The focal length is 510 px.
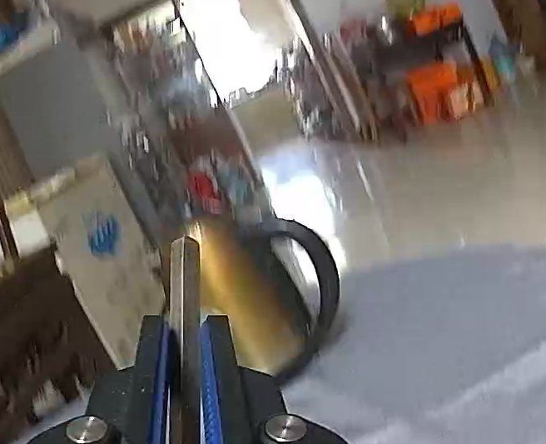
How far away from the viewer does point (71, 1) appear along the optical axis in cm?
430.9

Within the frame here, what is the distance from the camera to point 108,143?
293.0 cm

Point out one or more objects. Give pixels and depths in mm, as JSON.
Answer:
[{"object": "thin metal utensil", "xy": [184, 283], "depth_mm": 133}]

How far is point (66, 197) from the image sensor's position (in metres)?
2.000

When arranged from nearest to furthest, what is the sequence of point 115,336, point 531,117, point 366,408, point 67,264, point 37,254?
point 366,408 → point 37,254 → point 67,264 → point 115,336 → point 531,117

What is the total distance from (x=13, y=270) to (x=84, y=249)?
1.184 metres

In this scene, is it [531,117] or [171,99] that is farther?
[171,99]

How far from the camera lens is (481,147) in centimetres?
304.4

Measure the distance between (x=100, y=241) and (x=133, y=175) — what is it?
85.0 cm

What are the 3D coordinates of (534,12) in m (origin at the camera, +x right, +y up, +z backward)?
(2.523, 1.850, -4.038)

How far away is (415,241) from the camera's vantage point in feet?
7.383

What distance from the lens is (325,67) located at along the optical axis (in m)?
4.625

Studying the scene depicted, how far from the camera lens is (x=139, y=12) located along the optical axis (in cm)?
440.8

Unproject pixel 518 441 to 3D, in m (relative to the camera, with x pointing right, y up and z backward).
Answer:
(0.205, -0.175, -0.353)

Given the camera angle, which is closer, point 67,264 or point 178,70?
point 67,264

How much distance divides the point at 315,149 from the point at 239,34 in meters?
1.351

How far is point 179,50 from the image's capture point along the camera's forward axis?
4540 mm

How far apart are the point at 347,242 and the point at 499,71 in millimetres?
2892
